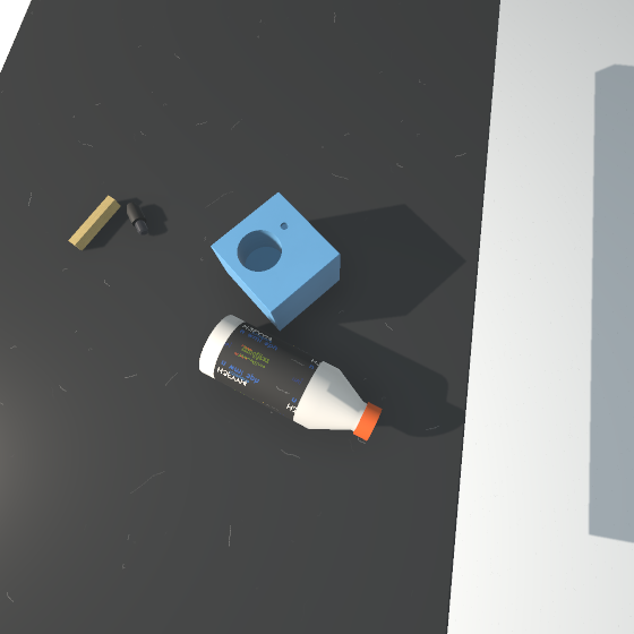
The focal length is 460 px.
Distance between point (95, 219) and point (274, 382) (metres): 0.266 meters
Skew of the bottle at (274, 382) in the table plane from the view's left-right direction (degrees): 27 degrees
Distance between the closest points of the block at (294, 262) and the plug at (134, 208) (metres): 0.095 meters
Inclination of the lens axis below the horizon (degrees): 74 degrees
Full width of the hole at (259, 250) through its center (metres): 0.040 meters
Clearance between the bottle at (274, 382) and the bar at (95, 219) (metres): 0.187 meters
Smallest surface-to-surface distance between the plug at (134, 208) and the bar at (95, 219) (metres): 0.012 meters
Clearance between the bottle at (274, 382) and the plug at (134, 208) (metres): 0.141 meters
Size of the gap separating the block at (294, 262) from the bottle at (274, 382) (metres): 0.011 meters
